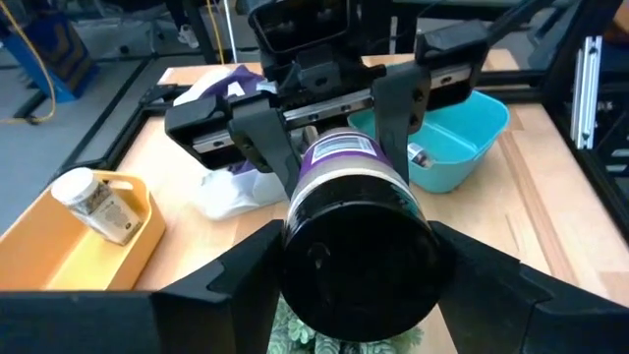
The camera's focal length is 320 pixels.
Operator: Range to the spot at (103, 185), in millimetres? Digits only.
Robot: 382
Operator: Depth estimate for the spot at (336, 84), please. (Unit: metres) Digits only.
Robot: 0.176
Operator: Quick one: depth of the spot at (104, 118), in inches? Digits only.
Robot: 81.7
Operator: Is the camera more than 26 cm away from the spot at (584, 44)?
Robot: Yes.
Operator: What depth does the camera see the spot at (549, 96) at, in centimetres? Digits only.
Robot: 51.9
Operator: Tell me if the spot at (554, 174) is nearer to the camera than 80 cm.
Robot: Yes.
